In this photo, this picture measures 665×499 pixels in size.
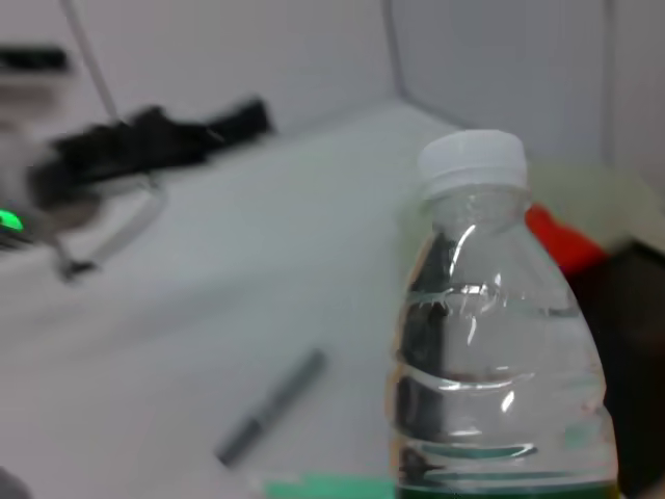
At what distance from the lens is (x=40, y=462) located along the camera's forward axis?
18.35 inches

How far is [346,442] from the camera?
43.2cm

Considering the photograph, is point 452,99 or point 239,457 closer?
point 239,457

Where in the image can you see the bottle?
[499,334]

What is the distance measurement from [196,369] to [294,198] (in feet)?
0.987

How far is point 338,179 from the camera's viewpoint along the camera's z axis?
2.598 feet

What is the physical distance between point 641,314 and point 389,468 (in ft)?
0.593

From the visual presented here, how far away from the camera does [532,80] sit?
0.684 meters

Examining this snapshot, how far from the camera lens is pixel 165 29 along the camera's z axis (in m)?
0.783

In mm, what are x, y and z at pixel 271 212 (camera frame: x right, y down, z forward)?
(-80, -45, 745)

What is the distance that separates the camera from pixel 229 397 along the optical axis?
489mm

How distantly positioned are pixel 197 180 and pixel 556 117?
46.9cm

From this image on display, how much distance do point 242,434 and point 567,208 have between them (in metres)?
0.354

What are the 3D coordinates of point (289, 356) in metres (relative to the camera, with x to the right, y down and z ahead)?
(-0.041, 0.087, 0.520)

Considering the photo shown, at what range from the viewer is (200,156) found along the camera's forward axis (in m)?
0.439

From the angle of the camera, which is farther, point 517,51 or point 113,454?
point 517,51

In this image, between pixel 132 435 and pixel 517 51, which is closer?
pixel 132 435

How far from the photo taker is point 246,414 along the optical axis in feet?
1.544
